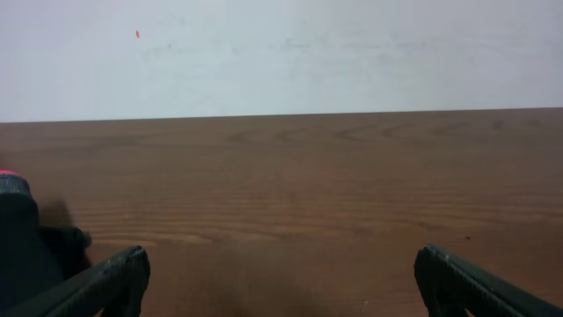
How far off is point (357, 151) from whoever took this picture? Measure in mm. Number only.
486

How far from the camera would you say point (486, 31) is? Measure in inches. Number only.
21.9

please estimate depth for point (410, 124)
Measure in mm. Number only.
577

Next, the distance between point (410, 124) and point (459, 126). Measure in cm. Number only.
9.9

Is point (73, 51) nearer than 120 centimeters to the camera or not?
Yes.

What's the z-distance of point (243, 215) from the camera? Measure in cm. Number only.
35.3

